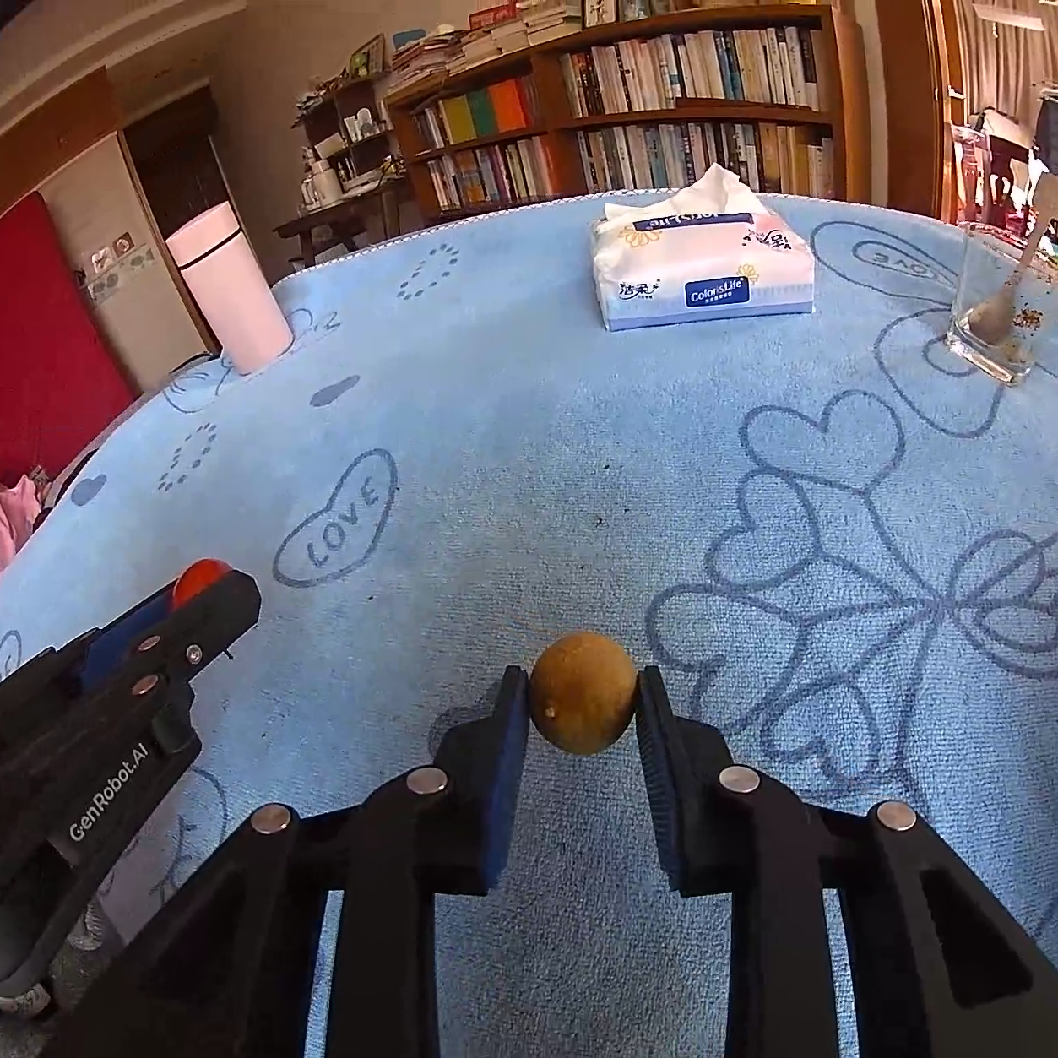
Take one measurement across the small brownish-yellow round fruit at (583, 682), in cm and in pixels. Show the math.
True span ≈ 2.8 cm
Opposite edges: (583, 632), (583, 755)
Span in pixels = 755 - 632 = 123 px
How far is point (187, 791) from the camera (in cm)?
14.6
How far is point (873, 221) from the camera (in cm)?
30.4
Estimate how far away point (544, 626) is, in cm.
16.9
